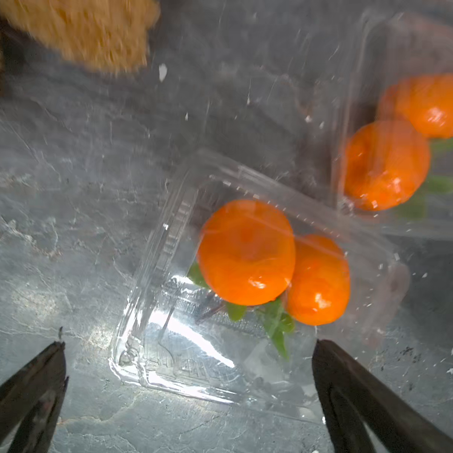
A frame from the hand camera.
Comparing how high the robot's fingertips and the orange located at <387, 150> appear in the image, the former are lower.
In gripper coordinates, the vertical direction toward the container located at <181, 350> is down.
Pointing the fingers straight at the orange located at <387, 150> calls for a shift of 5.6 inches to the right and 1.8 inches up.
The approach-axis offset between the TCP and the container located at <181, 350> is 3.3 inches.
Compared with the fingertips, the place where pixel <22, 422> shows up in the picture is lower.
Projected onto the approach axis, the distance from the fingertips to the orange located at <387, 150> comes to 4.8 inches.
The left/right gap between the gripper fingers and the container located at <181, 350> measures 0.3 inches to the left.
